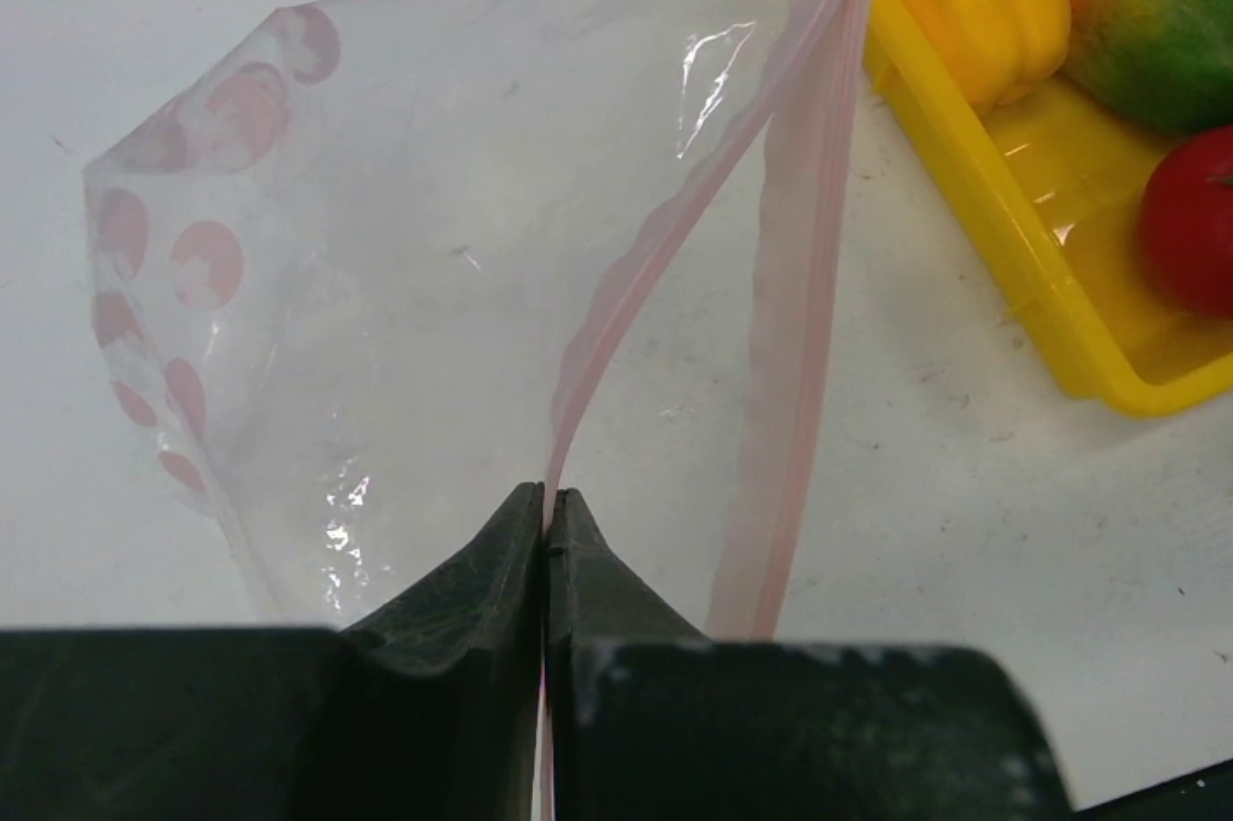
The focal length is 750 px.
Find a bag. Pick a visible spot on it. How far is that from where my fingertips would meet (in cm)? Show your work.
Where the fingertips would meet: at (551, 500), depth ≈ 14.9 cm
Bag: at (395, 215), depth ≈ 39.8 cm
Forward = object depth - fingertip depth = 39.8 - 14.9 = 24.9 cm
Right of the fingertips ≈ -9.2 cm
Down from the fingertips ≈ -12.4 cm
Total distance = √(forward² + right² + down²) = √(24.9² + (-9.2)² + (-12.4)²) = 29.3 cm
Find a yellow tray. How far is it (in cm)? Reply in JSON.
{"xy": [1041, 168], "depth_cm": 34.9}
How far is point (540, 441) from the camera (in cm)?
36.9
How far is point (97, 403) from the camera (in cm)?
40.8
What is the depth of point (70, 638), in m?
0.033
